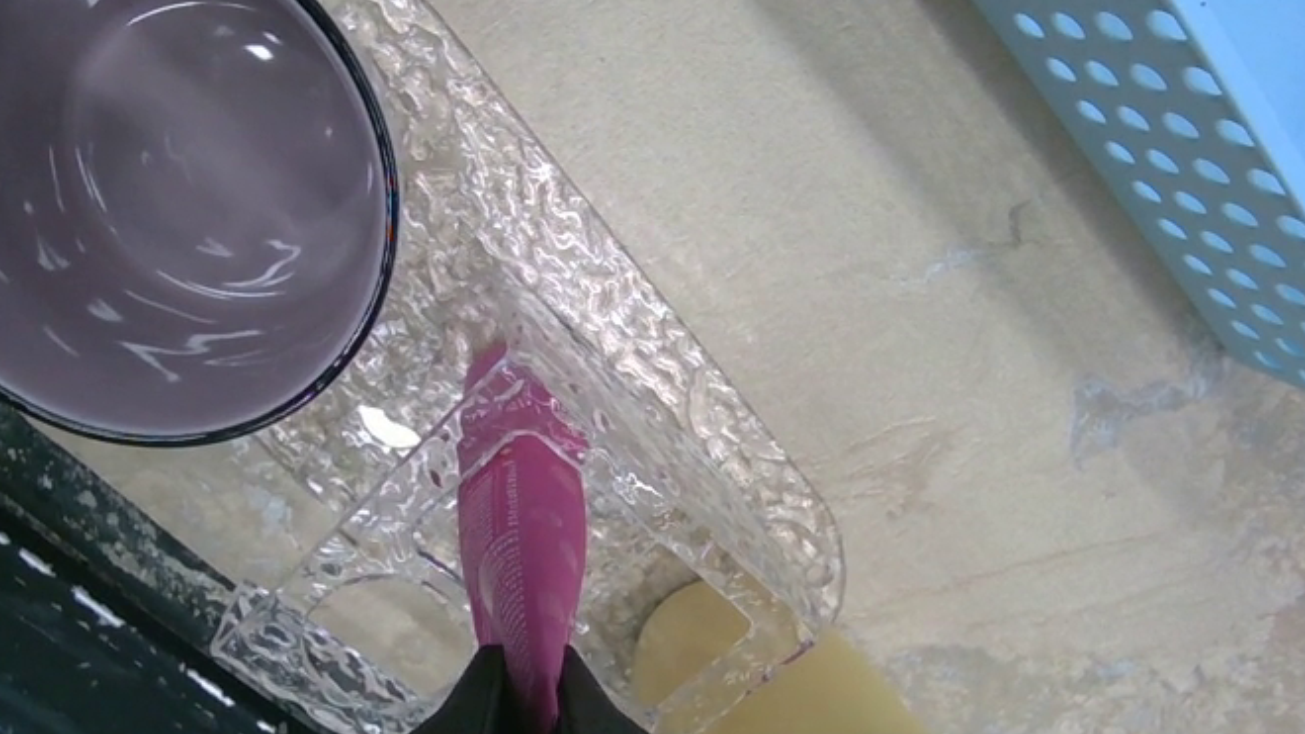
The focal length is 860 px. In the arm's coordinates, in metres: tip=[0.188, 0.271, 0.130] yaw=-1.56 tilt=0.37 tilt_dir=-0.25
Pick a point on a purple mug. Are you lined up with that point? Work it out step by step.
Purple mug: at (111, 155)
Going straight down, the gripper lands at: (490, 414)
Error right in the picture: about -0.091 m
Error up in the picture: about 0.076 m
Picture right, in the arm's axes = (cos(yaw), sin(yaw)) = (cos(-1.56), sin(-1.56)) = (0.011, -1.000)
Picture up, in the arm's axes = (-sin(yaw), cos(yaw)) = (1.000, 0.011)
Move = error right * picture right + error up * picture up = -0.091 * (0.011, -1.000) + 0.076 * (1.000, 0.011) = (0.075, 0.092) m
New position = tip + move = (0.188, 0.271) + (0.075, 0.092) = (0.263, 0.363) m
Length of the move = sqrt(0.075^2 + 0.092^2) = 0.119 m
Lined up (within 0.02 m)? 0.119 >= 0.02, so no
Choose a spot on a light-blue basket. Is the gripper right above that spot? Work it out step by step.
Light-blue basket: at (1189, 54)
Going straight down, the gripper lands at: (490, 414)
Error right in the picture: about 0.135 m
Error up in the picture: about 0.097 m
Picture right, in the arm's axes = (cos(yaw), sin(yaw)) = (cos(-1.56), sin(-1.56)) = (0.011, -1.000)
Picture up, in the arm's axes = (-sin(yaw), cos(yaw)) = (1.000, 0.011)
Move = error right * picture right + error up * picture up = 0.135 * (0.011, -1.000) + 0.097 * (1.000, 0.011) = (0.098, -0.134) m
New position = tip + move = (0.188, 0.271) + (0.098, -0.134) = (0.286, 0.137) m
Length of the move = sqrt(0.098^2 + (-0.134)^2) = 0.166 m
Lined up (within 0.02 m)? 0.166 >= 0.02, so no
